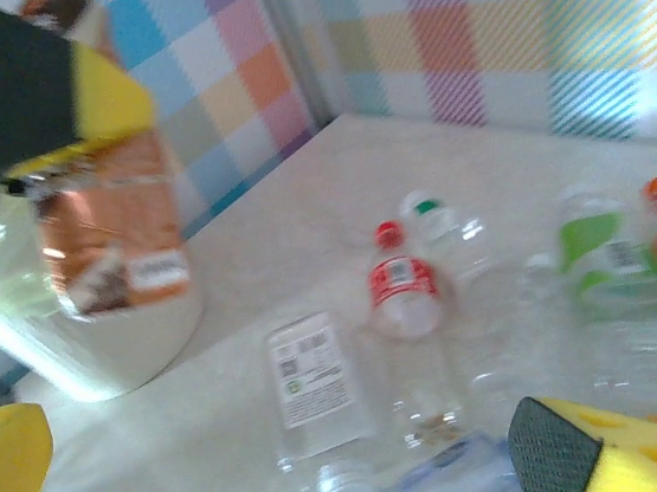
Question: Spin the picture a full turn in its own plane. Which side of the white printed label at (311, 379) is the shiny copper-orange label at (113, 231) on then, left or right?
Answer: left

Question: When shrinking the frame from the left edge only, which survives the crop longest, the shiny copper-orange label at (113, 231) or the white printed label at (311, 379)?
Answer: the white printed label

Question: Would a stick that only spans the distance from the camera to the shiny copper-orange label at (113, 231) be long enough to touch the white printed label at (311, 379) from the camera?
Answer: no

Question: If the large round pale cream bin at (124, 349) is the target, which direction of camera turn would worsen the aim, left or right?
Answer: right

